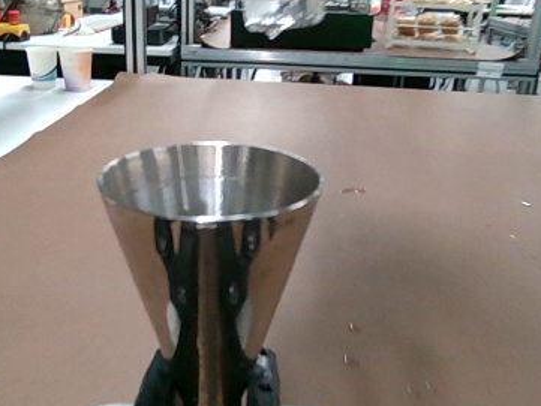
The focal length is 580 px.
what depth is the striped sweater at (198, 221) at This photo doesn't show any striped sweater.
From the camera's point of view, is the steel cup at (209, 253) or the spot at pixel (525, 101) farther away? The spot at pixel (525, 101)
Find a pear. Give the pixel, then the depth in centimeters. The camera can't see the pear from here.
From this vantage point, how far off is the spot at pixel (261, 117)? 104.5cm
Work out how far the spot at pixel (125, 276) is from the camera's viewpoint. 49.4cm
